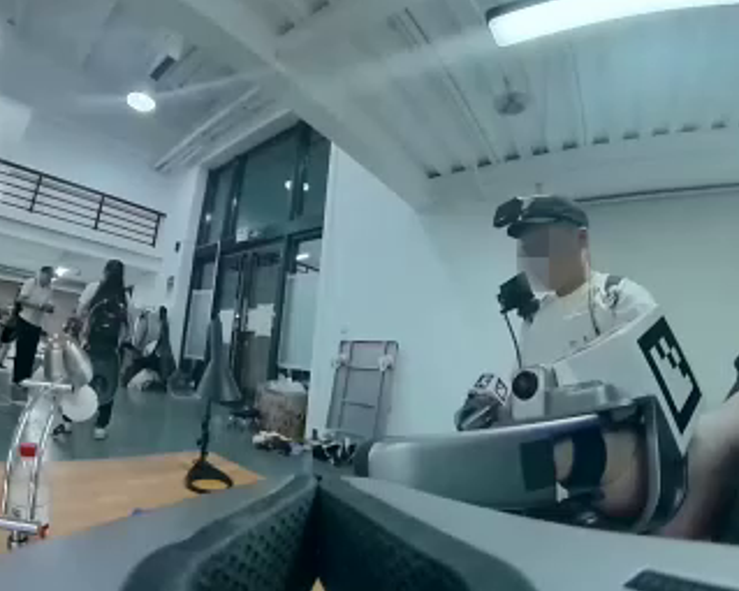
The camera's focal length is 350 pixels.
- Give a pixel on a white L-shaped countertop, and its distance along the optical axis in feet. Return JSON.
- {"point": null, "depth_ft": null}
